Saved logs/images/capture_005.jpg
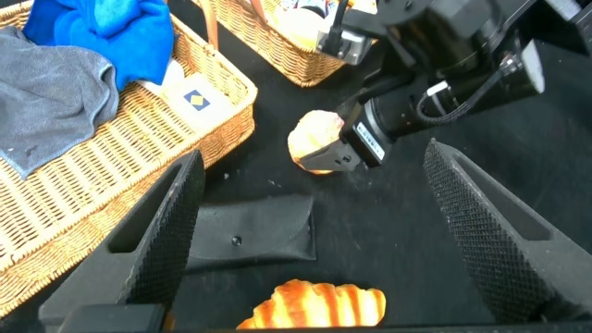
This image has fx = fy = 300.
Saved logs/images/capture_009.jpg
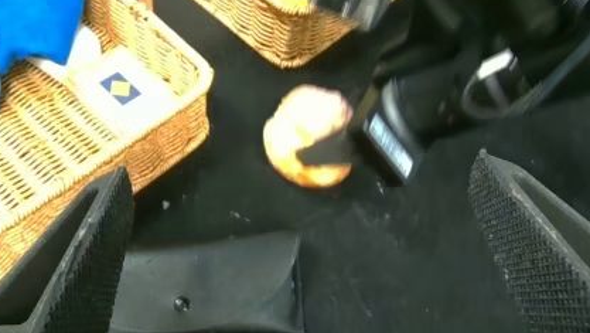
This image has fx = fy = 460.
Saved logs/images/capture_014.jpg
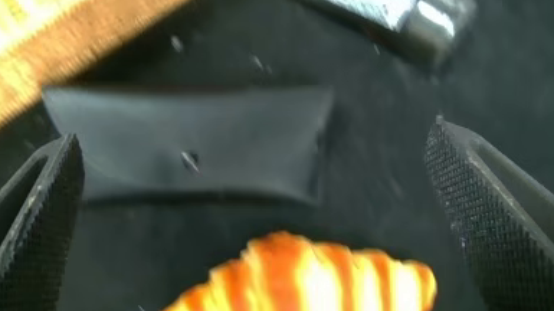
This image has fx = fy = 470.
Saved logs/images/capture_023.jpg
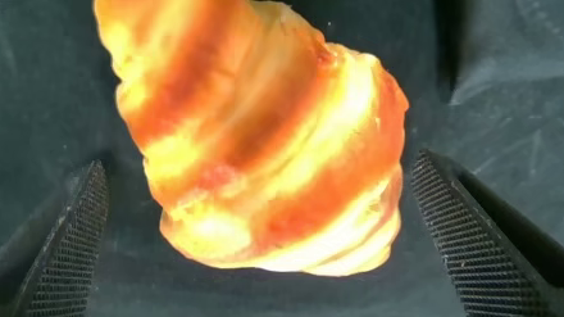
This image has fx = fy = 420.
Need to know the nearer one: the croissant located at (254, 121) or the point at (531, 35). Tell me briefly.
The croissant located at (254, 121), by the look of it.

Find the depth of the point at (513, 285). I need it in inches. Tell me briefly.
Around 3.3 inches.

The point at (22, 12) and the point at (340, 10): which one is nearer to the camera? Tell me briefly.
The point at (22, 12), I think.

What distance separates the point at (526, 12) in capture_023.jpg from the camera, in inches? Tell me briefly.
4.6 inches, roughly.

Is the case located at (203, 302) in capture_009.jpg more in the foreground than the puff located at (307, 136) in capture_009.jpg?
yes

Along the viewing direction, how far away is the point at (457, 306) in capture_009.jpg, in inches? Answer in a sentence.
It's about 13.7 inches away.

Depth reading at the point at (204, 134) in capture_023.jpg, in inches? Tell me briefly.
Looks like 3.9 inches.

